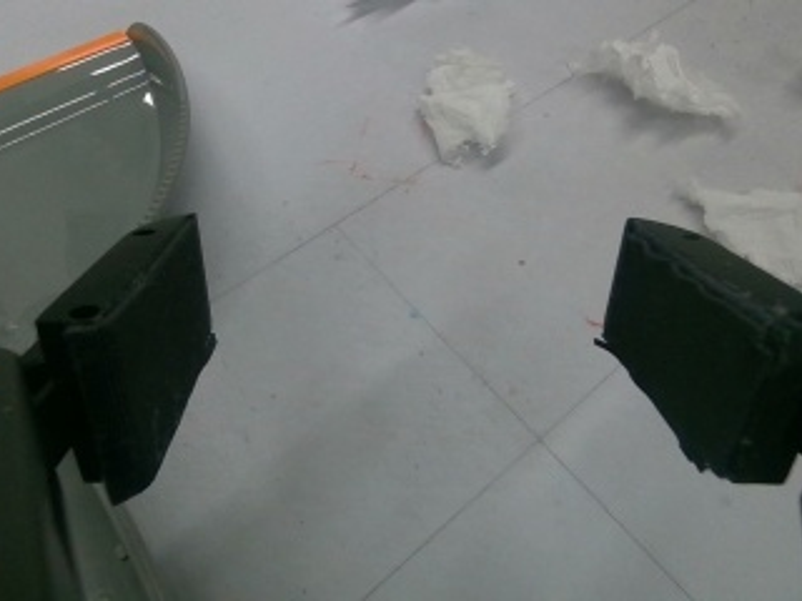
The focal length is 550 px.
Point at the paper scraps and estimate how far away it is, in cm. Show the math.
Location: (469, 103)
Endpoints: (419, 105), (512, 105)
Size in the image = 512 − 419 = 93 px
Physical size ≈ 3.5 cm
Depth = focal length × physical size / size in the image = 550 × 3.5 / 93 = 20.7 cm
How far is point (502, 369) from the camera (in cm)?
15.8
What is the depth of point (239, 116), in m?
0.21
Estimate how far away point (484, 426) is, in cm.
15.0
